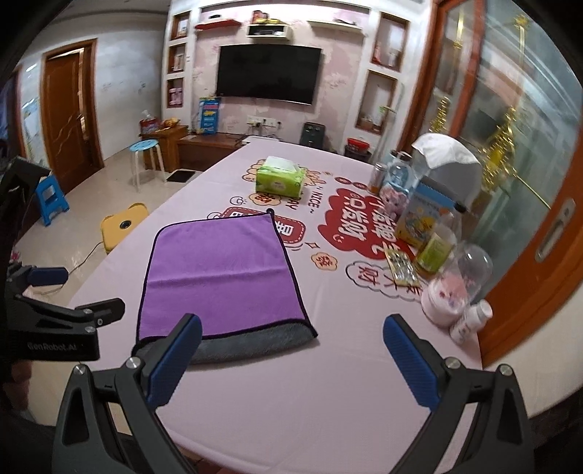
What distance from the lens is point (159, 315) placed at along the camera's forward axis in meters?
0.32

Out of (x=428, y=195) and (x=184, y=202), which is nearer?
(x=428, y=195)

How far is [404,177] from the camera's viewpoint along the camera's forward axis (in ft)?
2.14

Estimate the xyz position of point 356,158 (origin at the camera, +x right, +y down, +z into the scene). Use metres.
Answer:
(0.563, -0.822, 1.794)

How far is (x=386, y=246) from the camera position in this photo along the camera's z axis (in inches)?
21.65

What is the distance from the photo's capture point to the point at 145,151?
6.754ft

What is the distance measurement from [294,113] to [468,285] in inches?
89.32

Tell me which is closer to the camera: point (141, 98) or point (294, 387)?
point (294, 387)

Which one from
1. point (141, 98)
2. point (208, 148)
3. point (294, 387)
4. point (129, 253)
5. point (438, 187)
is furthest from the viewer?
point (141, 98)

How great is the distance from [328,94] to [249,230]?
79.93 inches

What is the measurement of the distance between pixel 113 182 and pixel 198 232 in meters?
2.60

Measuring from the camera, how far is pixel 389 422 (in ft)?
0.80

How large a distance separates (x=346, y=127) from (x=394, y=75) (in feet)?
2.51

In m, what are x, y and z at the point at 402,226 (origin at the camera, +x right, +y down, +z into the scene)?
(0.304, -0.067, 0.560)

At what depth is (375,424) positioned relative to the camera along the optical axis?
0.794 ft

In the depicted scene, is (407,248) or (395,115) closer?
(407,248)

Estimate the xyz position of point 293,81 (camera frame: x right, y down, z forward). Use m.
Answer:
(0.004, -1.663, 1.725)

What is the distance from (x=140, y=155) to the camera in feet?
7.95

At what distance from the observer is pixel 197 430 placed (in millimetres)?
207

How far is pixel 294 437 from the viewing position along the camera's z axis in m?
0.22

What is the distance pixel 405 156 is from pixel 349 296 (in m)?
0.62

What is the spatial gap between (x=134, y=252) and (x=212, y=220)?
0.21 m

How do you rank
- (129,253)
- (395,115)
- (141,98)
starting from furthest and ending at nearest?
(141,98), (395,115), (129,253)
